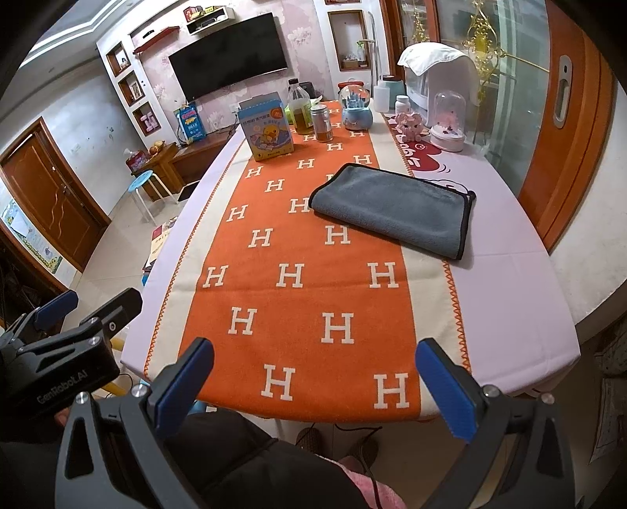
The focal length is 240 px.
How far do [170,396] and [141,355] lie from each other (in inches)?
16.55

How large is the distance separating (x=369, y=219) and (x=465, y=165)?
35.9cm

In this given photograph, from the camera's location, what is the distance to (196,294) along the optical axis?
41.2 centimetres

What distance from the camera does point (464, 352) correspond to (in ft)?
0.872

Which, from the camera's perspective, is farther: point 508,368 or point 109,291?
point 109,291

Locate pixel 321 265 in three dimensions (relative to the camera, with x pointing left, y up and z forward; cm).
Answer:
(-1.2, 0.7, 39.6)

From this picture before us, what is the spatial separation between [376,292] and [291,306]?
0.428ft

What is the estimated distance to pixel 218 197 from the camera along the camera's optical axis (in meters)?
0.591

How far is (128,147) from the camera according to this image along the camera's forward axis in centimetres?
225.7

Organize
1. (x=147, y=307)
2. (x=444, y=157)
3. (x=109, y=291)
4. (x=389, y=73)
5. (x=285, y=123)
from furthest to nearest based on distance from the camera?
1. (x=109, y=291)
2. (x=389, y=73)
3. (x=285, y=123)
4. (x=444, y=157)
5. (x=147, y=307)

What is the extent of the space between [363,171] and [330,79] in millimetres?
1946

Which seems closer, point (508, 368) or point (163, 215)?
point (508, 368)

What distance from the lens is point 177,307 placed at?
1.325 ft

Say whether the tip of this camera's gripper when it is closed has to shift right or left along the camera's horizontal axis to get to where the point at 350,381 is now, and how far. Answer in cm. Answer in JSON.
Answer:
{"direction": "right", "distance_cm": 4.5}

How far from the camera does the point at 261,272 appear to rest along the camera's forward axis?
1.349ft

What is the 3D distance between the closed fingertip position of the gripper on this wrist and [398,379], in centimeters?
20.4

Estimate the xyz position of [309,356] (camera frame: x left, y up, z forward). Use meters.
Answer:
(0.006, -0.118, 0.312)

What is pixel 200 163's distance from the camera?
6.946ft

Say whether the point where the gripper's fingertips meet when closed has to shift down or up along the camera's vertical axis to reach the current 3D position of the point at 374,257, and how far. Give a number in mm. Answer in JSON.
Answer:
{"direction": "up", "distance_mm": 56}

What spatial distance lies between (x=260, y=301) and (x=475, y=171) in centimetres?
59.1

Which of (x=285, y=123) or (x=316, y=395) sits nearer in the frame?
(x=316, y=395)

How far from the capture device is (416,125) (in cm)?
55.0

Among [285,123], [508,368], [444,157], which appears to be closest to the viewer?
[508,368]

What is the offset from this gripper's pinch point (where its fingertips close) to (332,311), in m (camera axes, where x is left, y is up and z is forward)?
(-0.026, -0.025, 0.215)

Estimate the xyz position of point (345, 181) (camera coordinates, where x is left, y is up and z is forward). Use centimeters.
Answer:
(-6.8, 18.9, 49.1)

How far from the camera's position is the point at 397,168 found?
515 millimetres

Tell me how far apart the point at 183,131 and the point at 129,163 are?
0.711 metres
